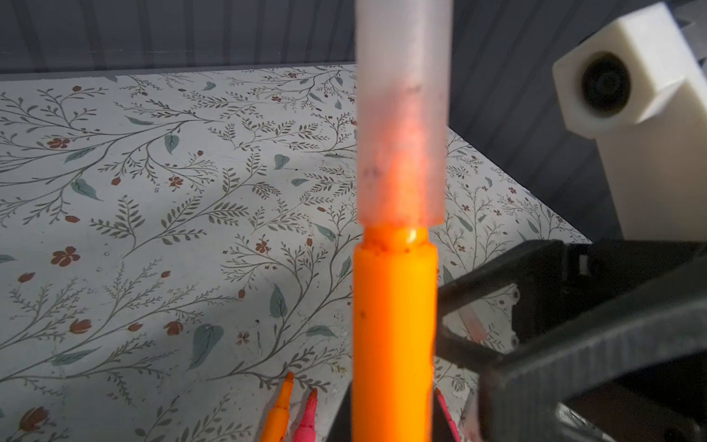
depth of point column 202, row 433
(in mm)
220 mm
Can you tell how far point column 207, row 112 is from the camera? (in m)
0.434 m
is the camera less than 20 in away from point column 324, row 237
Yes
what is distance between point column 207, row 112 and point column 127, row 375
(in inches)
12.1 in
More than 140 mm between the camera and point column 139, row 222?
Yes
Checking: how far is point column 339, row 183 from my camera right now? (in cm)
42.0 cm
